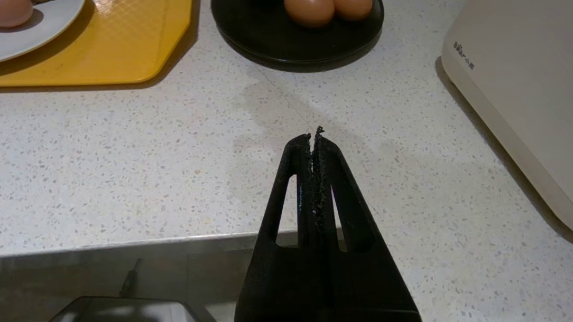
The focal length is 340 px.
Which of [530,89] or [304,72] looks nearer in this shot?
[530,89]

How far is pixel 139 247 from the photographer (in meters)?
0.265

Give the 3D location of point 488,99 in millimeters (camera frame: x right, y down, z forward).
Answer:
(185, -57, 317)

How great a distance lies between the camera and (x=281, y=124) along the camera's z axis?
1.091ft

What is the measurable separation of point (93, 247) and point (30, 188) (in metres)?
0.082

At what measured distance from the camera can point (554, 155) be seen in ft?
0.889

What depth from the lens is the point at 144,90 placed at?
342mm

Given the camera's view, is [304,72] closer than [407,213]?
No

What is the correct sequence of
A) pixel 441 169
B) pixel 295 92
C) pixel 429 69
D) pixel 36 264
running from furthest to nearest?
pixel 429 69 > pixel 295 92 > pixel 441 169 > pixel 36 264

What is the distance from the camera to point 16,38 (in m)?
0.354

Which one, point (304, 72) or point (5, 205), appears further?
point (304, 72)

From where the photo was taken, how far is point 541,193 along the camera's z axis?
0.293m

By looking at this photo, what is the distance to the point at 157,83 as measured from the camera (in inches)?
13.68

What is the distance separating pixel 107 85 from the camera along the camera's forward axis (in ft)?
1.122

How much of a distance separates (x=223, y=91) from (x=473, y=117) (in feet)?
0.850

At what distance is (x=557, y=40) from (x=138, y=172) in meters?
0.341

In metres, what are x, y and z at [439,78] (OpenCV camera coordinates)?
(0.168, -0.091, 0.380)

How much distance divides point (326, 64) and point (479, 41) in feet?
0.479

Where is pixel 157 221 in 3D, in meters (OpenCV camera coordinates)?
(-0.106, 0.049, 0.274)

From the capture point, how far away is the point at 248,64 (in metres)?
0.370

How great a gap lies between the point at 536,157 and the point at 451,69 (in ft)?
0.381

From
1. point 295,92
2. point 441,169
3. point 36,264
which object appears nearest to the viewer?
point 36,264

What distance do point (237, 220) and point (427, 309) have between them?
0.161 m
